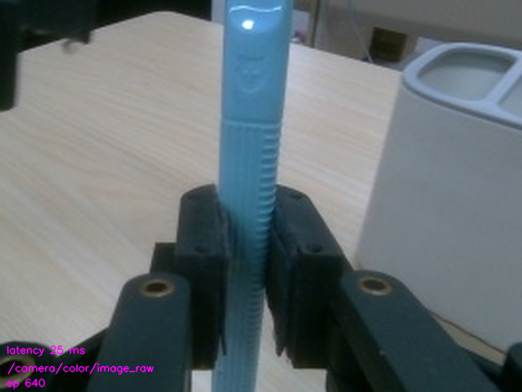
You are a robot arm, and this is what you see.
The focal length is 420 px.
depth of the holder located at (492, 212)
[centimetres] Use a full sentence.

In camera coordinates, the holder located at (492, 212) has a depth of 18.3 cm.

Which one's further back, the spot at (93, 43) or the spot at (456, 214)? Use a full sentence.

In terms of distance to the camera, between the spot at (93, 43) and the spot at (456, 214) the larger belongs to the spot at (93, 43).

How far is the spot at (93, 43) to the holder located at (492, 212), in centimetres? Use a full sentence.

The Euclidean distance from the spot at (93, 43) to the holder located at (492, 212) measures 47.5 cm.

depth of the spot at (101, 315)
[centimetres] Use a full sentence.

From the viewpoint of this photo, the spot at (101, 315) is 21.0 cm away.

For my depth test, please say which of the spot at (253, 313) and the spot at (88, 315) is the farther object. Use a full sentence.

In this photo, of the spot at (253, 313) and the spot at (88, 315), the more distant one is the spot at (88, 315).

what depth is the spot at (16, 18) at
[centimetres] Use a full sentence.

The distance from the camera to the spot at (16, 18) is 7.6 cm.

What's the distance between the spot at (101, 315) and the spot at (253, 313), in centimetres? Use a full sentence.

Taking depth into account, the spot at (101, 315) and the spot at (253, 313) are 14.9 cm apart.

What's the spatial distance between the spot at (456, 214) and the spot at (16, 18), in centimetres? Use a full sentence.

The actual distance between the spot at (456, 214) and the spot at (16, 18) is close to 18.1 cm.

